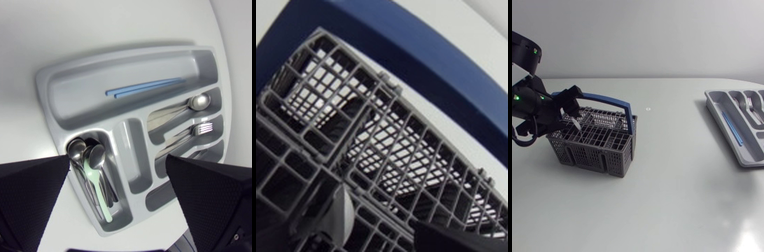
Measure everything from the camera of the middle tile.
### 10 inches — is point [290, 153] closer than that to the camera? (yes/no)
Yes

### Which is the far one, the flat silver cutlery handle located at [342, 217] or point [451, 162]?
Point [451, 162]

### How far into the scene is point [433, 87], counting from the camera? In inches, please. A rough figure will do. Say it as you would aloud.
Three inches

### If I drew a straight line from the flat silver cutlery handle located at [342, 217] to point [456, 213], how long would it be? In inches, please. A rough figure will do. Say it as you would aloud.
Four inches

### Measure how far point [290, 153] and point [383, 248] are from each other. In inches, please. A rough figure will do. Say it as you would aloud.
Three inches

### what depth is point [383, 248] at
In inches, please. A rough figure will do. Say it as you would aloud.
Six inches

